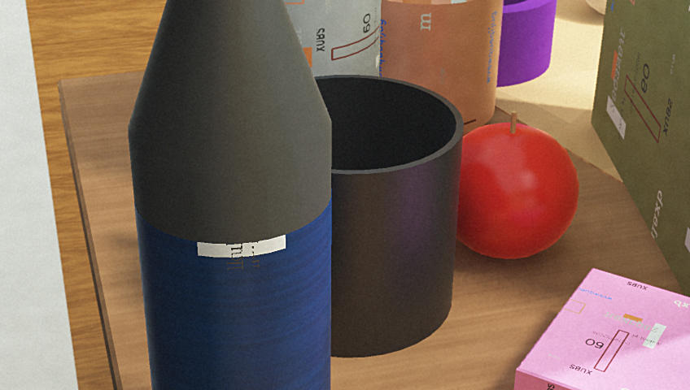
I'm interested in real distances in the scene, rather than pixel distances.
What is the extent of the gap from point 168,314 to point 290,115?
7.4cm

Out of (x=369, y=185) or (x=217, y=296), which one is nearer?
(x=217, y=296)

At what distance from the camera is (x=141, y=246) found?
341mm

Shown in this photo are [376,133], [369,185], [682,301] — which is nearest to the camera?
[369,185]

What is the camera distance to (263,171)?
0.313 meters

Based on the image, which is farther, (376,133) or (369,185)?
(376,133)

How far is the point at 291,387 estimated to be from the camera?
355 millimetres

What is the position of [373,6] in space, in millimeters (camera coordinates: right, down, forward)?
(13, -89, 536)

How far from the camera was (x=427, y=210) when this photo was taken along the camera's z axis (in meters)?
0.441

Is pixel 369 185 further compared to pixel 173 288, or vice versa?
pixel 369 185

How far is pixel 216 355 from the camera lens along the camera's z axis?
13.44 inches

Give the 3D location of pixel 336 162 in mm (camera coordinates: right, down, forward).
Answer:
(-4, -15, 518)

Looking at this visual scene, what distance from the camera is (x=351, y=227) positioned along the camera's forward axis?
0.432 m

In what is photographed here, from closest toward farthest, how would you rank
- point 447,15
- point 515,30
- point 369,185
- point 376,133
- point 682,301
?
point 369,185 → point 682,301 → point 376,133 → point 447,15 → point 515,30

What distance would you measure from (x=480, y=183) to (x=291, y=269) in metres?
0.181

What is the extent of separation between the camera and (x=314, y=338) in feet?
1.163

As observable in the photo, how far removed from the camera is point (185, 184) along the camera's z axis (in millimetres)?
314

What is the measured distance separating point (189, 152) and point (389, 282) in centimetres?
15.7

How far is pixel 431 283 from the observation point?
462 mm

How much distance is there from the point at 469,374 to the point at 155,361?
0.146 metres

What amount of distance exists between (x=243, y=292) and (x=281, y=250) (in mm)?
17

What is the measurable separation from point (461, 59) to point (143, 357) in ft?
0.804

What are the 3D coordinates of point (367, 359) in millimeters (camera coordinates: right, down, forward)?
(9, 67, 462)
